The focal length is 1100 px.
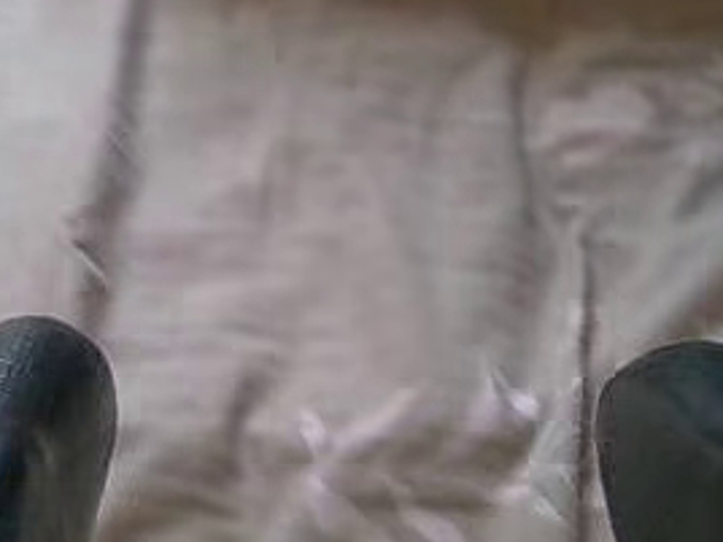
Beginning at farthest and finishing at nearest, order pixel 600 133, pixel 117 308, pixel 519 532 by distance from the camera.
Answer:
pixel 600 133 > pixel 117 308 > pixel 519 532

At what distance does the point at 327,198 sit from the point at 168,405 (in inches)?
5.49

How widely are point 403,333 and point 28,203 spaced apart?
0.637 ft

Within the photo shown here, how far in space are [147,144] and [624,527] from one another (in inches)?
18.72

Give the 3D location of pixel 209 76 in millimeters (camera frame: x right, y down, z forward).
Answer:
(-84, -104, 585)

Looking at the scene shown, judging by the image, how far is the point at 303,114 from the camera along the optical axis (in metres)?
0.569

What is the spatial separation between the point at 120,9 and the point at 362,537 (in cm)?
35.1

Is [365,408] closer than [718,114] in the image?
Yes

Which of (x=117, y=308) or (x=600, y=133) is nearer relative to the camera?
(x=117, y=308)

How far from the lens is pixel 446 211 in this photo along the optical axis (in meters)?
0.527

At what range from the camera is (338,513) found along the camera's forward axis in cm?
41.8

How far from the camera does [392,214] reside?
525mm

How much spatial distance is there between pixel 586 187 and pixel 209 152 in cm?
18.7

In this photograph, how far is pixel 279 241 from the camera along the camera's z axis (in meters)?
0.511

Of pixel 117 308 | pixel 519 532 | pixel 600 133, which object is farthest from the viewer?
pixel 600 133

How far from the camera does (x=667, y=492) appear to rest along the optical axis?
9.2cm

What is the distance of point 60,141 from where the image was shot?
54.8 centimetres

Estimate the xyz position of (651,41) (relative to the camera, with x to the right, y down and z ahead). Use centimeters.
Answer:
(15.5, -12.4, 61.4)

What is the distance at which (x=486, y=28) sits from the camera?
0.617m

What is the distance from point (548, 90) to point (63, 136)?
0.253 meters

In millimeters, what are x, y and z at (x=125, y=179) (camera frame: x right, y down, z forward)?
(-118, -45, 533)

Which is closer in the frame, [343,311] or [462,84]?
[343,311]

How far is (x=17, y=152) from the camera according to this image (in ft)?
1.783
